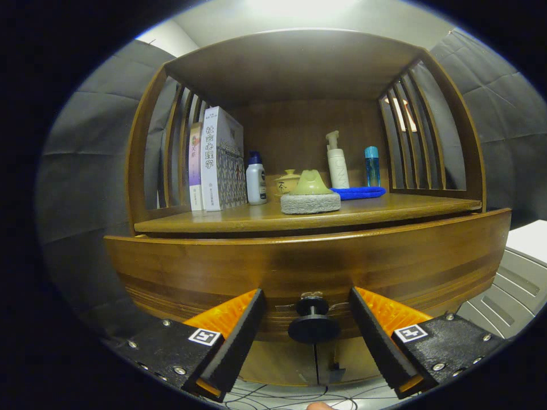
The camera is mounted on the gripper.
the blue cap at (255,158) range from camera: 41.1 centimeters
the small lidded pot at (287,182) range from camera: 40.8 centimeters
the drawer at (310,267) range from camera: 14.0 centimeters
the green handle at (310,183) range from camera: 22.0 centimeters
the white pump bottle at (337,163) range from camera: 42.4 centimeters
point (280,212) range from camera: 24.5 centimeters
